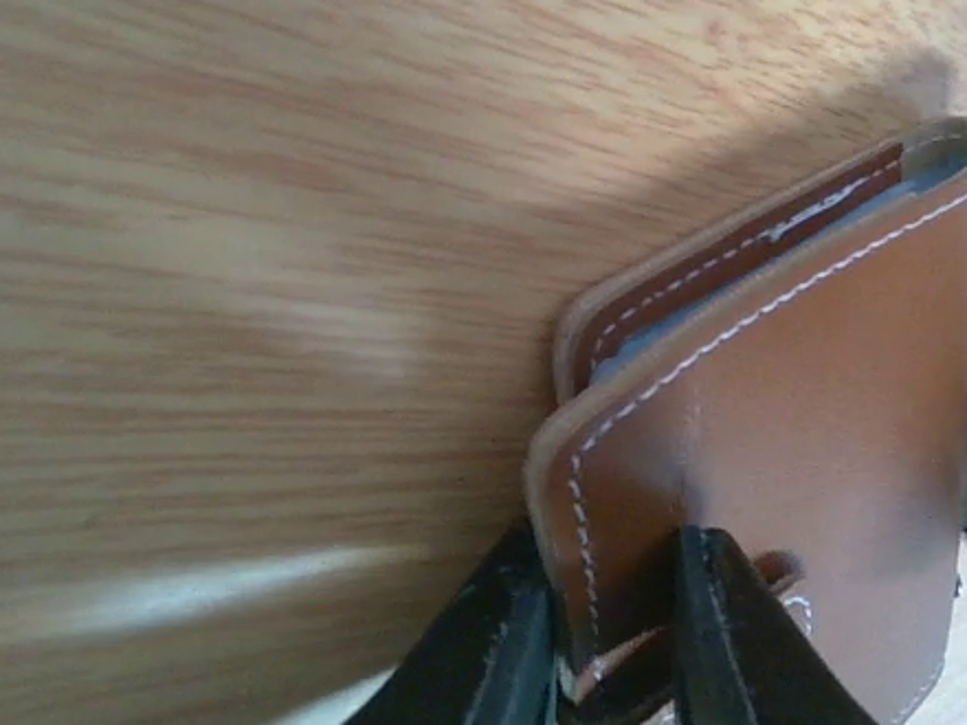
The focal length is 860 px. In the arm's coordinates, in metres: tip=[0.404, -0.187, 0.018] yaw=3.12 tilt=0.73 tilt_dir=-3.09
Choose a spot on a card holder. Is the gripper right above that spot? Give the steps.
Card holder: pixel (763, 385)
Going straight down, the gripper lands at: (614, 572)
Gap right in the image ≈ 0.016 m
Gap up in the image ≈ 0.021 m
Image right, in the arm's axes = (cos(yaw), sin(yaw)) = (cos(3.12), sin(3.12)) = (-1.000, 0.022)
Image up, in the arm's axes = (-sin(yaw), cos(yaw)) = (-0.022, -1.000)
Move = gap right × image right + gap up × image up = 0.016 × (-1.000, 0.022) + 0.021 × (-0.022, -1.000) = (-0.016, -0.021) m
Target = tip + move = (0.404, -0.187) + (-0.016, -0.021) = (0.388, -0.208) m
Length of the move = √((-0.016)² + (-0.021)²) = 0.026 m
Lined up (within 0.02 m)? 0.026 ≥ 0.02, so no
